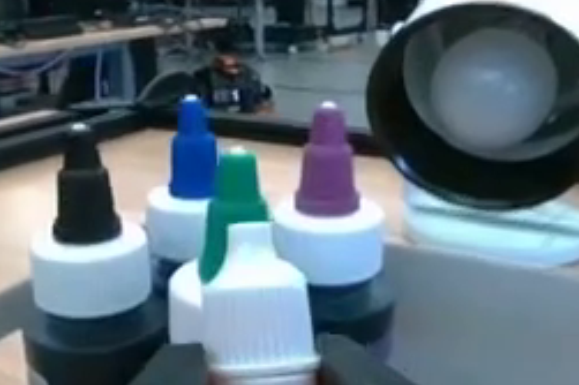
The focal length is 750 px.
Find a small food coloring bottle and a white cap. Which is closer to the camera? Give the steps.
Small food coloring bottle: at (178, 199), depth ≈ 19.7 cm
White cap: at (257, 300), depth ≈ 10.0 cm
Depths: 10.0 < 19.7
Closer: white cap
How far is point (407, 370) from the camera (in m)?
0.21
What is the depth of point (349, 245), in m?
0.17
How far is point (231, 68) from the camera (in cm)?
306.0
